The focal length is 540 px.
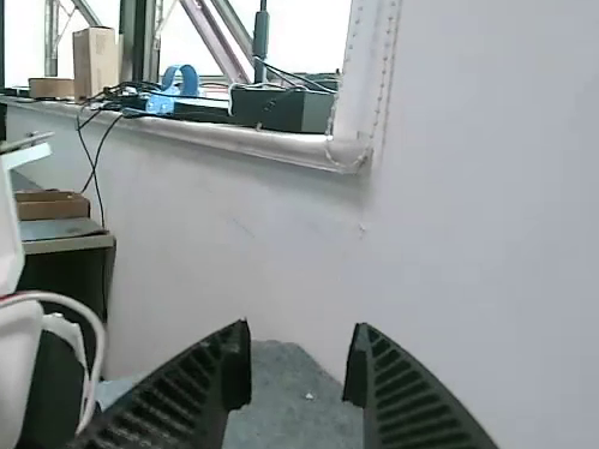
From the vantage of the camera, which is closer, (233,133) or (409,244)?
(409,244)

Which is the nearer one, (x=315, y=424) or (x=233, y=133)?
(x=315, y=424)

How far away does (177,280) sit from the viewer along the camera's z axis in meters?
0.938

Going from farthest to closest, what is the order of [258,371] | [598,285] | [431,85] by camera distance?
[258,371], [431,85], [598,285]

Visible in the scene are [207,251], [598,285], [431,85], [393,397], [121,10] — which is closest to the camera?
[393,397]

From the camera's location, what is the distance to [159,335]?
3.317 ft

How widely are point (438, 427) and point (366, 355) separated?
24 millimetres

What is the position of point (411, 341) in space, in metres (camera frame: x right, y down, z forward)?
(0.112, 0.117, 0.541)

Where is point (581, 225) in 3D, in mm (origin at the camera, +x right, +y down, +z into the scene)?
(209, 0, 404)

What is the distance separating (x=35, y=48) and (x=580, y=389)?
5.744ft

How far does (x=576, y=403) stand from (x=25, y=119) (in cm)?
157.5

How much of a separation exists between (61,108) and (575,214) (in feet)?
3.624

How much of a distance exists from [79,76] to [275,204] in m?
0.677

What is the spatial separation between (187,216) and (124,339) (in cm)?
40.0

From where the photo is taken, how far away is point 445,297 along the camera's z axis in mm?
505

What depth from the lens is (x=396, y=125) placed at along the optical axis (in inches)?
20.99

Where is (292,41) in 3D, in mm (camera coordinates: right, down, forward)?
(-11, -268, 794)

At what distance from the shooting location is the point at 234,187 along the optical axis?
77.4 cm

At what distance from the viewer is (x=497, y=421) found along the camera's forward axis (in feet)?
1.544

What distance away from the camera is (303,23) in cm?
77.4

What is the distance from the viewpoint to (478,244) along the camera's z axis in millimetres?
473

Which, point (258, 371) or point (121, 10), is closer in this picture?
point (258, 371)

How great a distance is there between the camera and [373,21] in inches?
21.29
